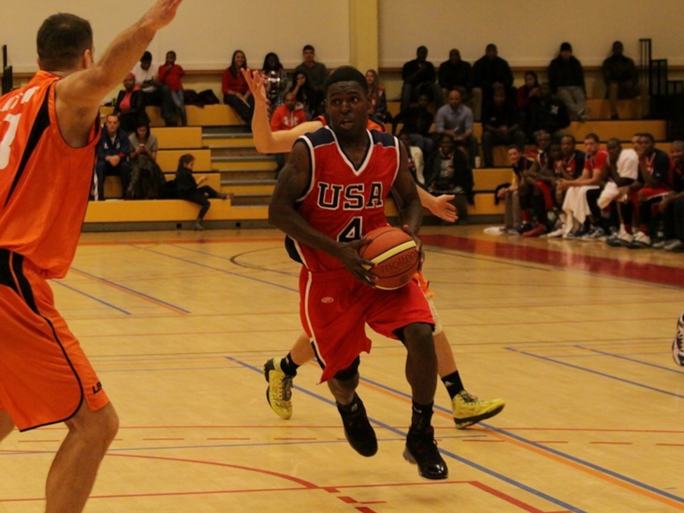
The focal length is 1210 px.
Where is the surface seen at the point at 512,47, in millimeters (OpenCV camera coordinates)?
(3360, -4120, 23890)

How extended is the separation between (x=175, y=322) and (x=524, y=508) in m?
5.48

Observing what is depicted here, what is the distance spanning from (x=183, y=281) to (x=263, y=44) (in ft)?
37.8

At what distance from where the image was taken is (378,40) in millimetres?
23336

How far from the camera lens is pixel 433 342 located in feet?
16.3

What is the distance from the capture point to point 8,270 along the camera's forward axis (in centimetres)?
368

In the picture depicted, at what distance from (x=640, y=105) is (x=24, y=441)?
64.7 feet

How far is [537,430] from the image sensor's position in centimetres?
584

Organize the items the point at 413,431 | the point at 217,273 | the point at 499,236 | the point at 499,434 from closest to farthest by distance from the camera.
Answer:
the point at 413,431
the point at 499,434
the point at 217,273
the point at 499,236

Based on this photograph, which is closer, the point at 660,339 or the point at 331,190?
the point at 331,190

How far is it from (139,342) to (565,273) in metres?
5.79

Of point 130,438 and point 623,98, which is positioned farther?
point 623,98

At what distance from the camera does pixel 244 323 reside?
949 cm

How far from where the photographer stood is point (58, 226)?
12.4ft

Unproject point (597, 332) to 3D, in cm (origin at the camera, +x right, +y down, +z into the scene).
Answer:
(188, 56, 892)

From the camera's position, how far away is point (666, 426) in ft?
19.4

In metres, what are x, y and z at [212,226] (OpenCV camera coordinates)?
(-2.20, -0.51, 20.56)

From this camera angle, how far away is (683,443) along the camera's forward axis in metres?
5.58

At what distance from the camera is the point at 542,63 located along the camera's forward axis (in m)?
23.9

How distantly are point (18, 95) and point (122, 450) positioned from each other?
7.11ft

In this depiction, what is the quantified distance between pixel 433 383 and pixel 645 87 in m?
20.1

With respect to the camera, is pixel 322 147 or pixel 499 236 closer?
pixel 322 147

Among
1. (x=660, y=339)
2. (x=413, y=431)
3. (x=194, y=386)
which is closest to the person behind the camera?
(x=413, y=431)
